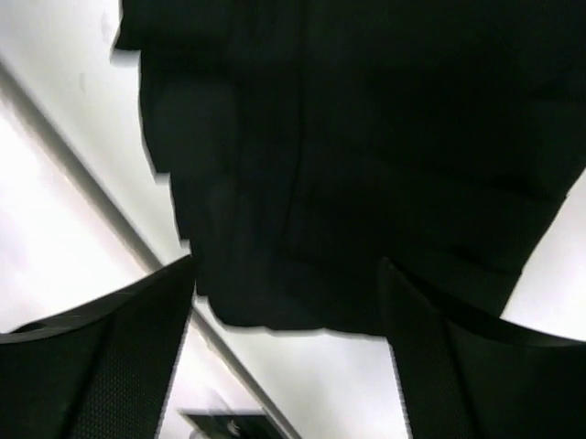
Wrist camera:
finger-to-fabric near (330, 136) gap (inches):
2.8
